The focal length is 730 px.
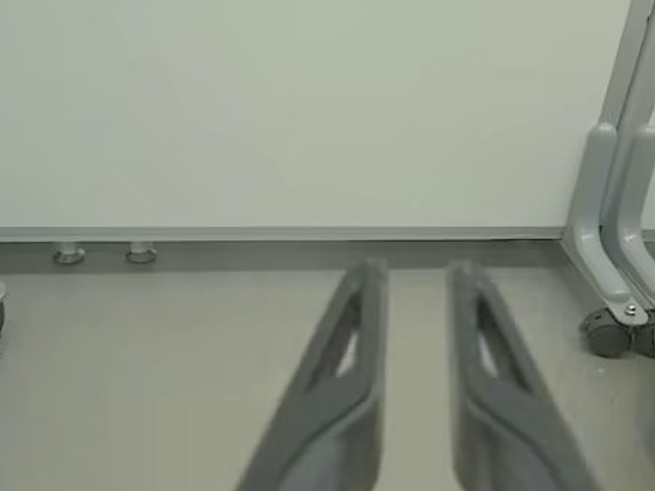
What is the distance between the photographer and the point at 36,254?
0.997 meters

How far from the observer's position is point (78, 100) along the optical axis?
2.716 ft

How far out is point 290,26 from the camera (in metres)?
0.814

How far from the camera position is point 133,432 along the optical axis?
2.463ft

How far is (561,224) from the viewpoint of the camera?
998 millimetres

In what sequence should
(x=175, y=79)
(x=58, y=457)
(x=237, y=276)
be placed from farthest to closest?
(x=237, y=276) > (x=175, y=79) > (x=58, y=457)

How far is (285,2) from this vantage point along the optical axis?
0.800m

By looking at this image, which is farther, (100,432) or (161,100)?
(161,100)

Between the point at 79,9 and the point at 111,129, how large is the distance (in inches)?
5.28

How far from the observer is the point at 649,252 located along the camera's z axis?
40.05 inches

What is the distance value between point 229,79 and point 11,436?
43.3cm

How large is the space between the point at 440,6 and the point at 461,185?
0.767 ft

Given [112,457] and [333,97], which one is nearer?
[112,457]

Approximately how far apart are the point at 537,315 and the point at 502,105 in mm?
275

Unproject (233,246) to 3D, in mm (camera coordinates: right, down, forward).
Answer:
(-127, 2, 1033)

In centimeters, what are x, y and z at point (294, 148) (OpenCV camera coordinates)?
(-3.7, -11.7, 89.1)

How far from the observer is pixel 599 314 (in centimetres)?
88.0

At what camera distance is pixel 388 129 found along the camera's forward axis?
35.13 inches

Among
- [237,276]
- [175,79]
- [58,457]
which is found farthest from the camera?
[237,276]

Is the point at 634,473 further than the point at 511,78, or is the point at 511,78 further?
the point at 511,78

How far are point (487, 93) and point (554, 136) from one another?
116 millimetres

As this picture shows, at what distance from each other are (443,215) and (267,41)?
1.067 feet

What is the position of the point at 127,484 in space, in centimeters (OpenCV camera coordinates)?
(-18.4, 22.2, 69.7)
